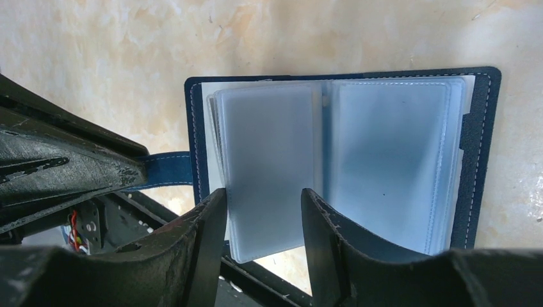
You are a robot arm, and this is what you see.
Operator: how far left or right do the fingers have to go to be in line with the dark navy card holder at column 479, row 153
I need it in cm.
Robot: right by 9.8 centimeters
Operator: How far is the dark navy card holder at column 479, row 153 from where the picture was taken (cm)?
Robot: 12.4 centimeters
